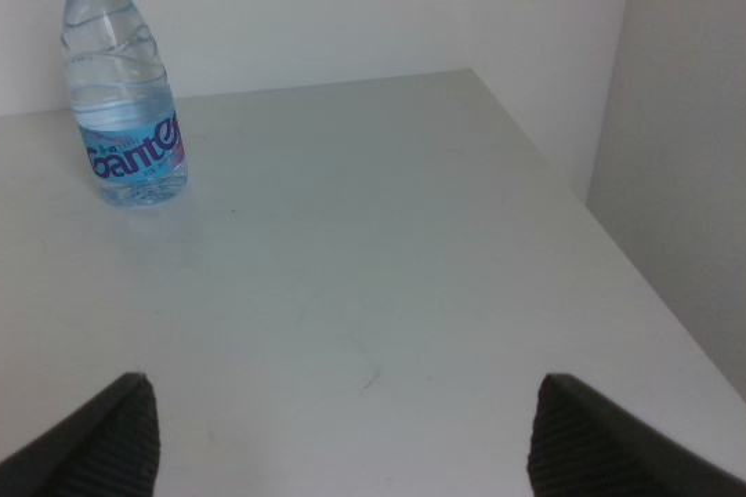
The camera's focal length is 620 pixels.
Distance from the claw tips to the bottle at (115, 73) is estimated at 0.347m.
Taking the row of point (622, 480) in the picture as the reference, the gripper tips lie above it.
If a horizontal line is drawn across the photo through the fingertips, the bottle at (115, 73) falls above it.
